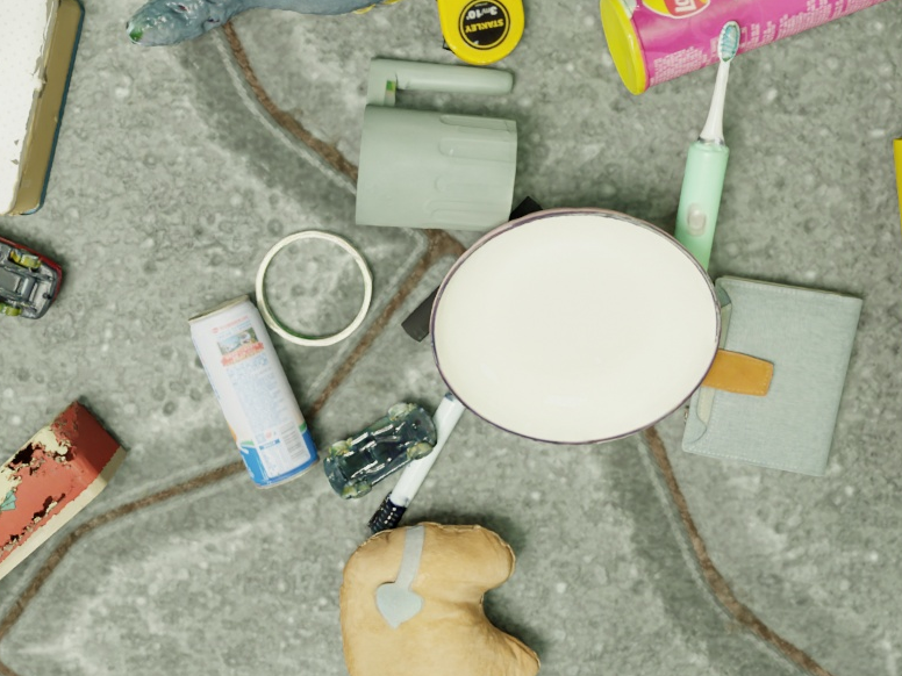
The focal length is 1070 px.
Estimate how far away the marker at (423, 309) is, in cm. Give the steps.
Edge pixels: (532, 197), (408, 335)
Real size parallel to the image plane ≈ 13.3 cm
Apparent size = √((532 - 408)² + (335 - 197)²) = 186 px
Depth = focal length × real size / apparent size = 1070 × 13.3 / 186 = 76.5 cm
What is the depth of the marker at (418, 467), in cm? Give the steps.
Edge pixels: (456, 399), (376, 534)
Real size parallel to the image plane ≈ 11.7 cm
Apparent size = √((456 - 376)² + (534 - 399)²) = 157 px
Depth = focal length × real size / apparent size = 1070 × 11.7 / 157 = 79.7 cm
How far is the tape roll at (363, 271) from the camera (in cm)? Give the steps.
Edge pixels: (253, 285), (374, 285)
Real size parallel to the image plane ≈ 8.9 cm
Apparent size = 374 - 253 = 121 px
Depth = focal length × real size / apparent size = 1070 × 8.9 / 121 = 78.7 cm
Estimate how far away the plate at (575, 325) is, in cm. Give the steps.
Edge pixels: (430, 325), (720, 325)
Real size parallel to the image plane ≈ 20.0 cm
Apparent size = 720 - 430 = 290 px
Depth = focal length × real size / apparent size = 1070 × 20.0 / 290 = 73.8 cm
